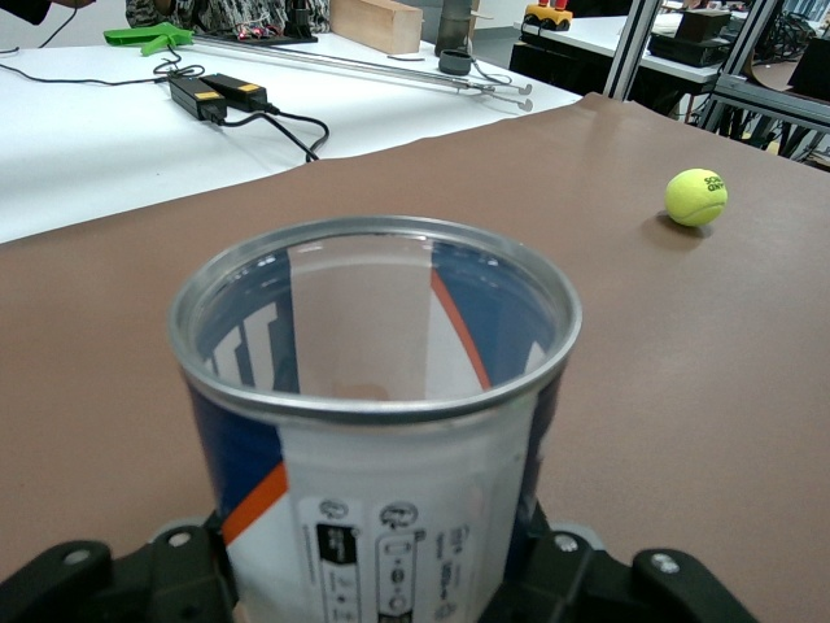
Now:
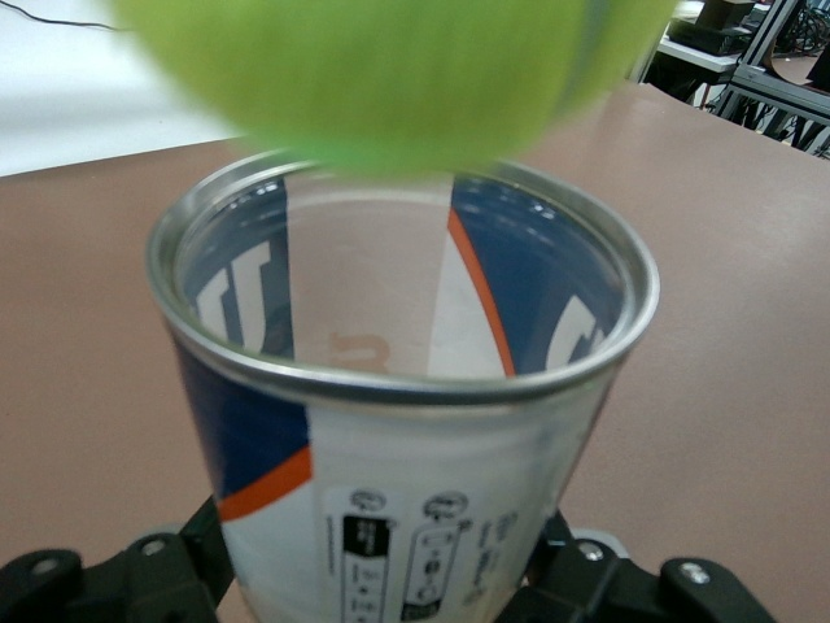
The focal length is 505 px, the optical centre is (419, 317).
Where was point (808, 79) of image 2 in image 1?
[789, 85]
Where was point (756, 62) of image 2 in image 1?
[737, 72]
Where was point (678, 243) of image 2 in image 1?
[672, 262]
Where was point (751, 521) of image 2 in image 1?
[761, 547]
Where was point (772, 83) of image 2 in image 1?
[754, 91]
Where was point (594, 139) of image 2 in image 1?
[582, 161]
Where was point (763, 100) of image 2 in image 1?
[746, 107]
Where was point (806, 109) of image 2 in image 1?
[789, 114]
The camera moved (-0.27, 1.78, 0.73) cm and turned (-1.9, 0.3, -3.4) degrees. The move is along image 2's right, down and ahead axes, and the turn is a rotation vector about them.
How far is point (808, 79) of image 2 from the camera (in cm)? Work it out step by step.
In image 1: (789, 85)
Lens distortion: small
Without the rotation = (789, 85) rotated by (1.9, -0.3, 3.4) degrees = (804, 88)
Disparity in y = 88 - 79 = 9 px, too small to triangulate
Depth ≈ 130.7 cm
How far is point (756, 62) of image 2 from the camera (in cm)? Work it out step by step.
In image 1: (737, 72)
Lens distortion: small
Without the rotation = (737, 72) rotated by (1.9, -0.3, 3.4) degrees = (753, 71)
Disparity in y = 71 - 62 = 9 px, too small to triangulate
Depth ≈ 136.6 cm
